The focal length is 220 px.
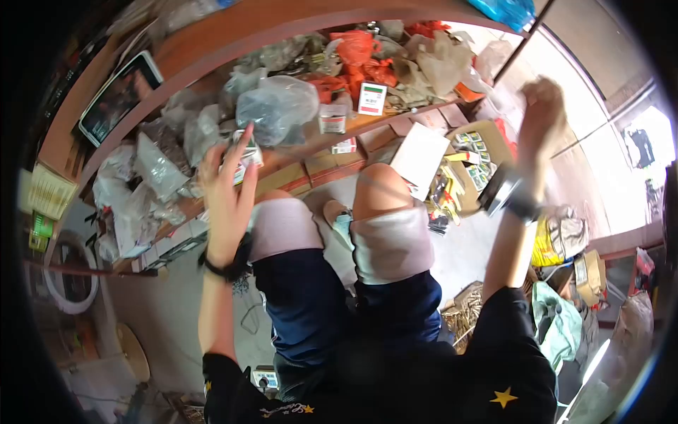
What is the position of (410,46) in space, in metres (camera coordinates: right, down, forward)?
(0.206, -0.557, 0.538)

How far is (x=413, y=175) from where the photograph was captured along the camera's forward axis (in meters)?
0.673

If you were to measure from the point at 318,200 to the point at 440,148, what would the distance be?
1.762ft

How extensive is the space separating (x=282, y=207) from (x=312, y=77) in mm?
458

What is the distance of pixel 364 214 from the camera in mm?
390

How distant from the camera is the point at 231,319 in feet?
0.901

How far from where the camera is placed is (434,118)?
0.833 metres

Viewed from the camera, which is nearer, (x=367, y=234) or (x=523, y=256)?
(x=523, y=256)

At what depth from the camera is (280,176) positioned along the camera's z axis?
0.775 meters

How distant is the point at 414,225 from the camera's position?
0.368m

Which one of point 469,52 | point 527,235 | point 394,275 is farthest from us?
point 469,52

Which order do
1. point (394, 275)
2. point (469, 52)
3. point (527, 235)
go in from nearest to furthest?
point (527, 235) < point (394, 275) < point (469, 52)

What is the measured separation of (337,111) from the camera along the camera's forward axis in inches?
21.05

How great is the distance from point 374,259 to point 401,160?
0.407 metres

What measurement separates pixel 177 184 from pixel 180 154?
0.158 m

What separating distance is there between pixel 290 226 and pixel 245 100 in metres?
0.381

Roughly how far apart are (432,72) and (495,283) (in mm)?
583

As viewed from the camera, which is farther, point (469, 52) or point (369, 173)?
point (469, 52)

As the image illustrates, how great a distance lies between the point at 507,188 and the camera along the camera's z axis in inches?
8.58

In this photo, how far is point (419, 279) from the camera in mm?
382

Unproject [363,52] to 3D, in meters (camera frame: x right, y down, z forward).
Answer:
(0.046, -0.505, 0.534)

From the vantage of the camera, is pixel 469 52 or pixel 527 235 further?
pixel 469 52

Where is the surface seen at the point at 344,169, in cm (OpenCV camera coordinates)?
(-1.6, -18.3, 85.3)
